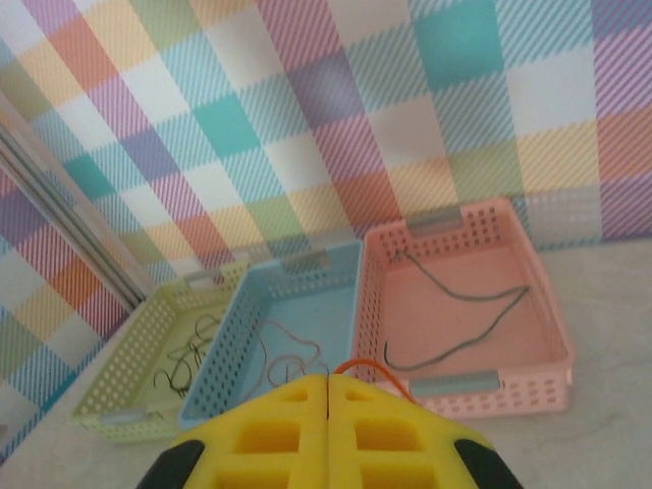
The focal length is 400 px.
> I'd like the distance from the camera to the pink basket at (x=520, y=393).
370 mm
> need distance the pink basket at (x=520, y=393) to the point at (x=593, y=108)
342 mm
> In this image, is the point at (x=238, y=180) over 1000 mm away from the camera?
No
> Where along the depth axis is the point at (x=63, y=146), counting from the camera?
746 mm
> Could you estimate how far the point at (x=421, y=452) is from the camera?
60 mm
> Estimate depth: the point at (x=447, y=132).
530 mm
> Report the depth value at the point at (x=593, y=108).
465 mm
